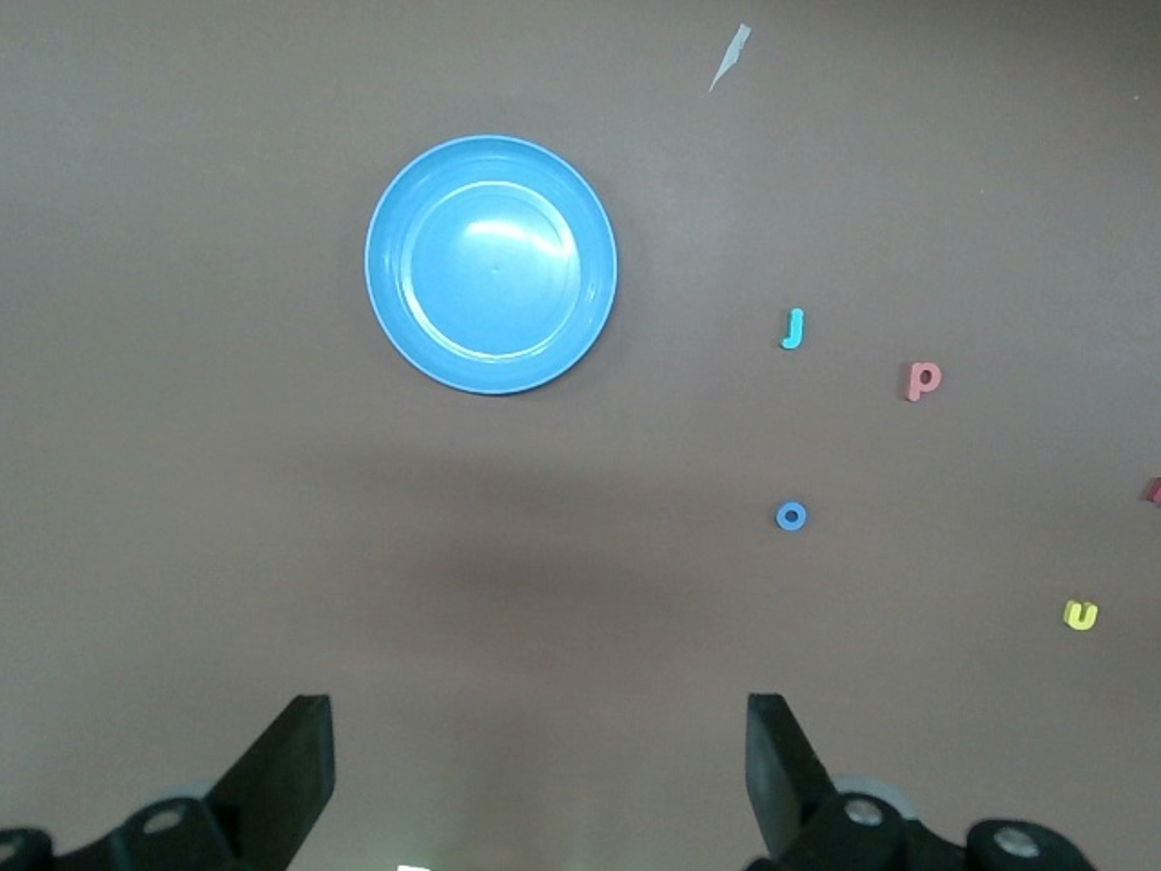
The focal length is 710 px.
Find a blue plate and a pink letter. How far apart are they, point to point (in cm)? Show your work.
Blue plate: pixel (490, 236), depth ≈ 56.4 cm
Pink letter: pixel (926, 372), depth ≈ 58.6 cm
Offset across the image ≈ 37.7 cm
Depth offset = 58.6 − 56.4 = 2.2 cm
Straight-line distance = √(offset across the image² + depth offset²) = √(37.7² + 2.2²) = 37.8 cm
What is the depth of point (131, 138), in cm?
56.0
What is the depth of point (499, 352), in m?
0.58
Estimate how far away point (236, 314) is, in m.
0.58
